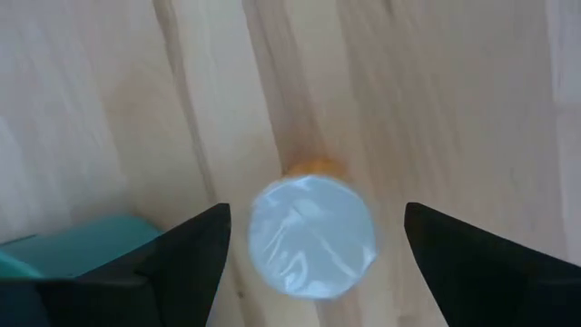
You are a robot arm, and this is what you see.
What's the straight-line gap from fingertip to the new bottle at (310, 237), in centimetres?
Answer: Something like 1.2 cm.
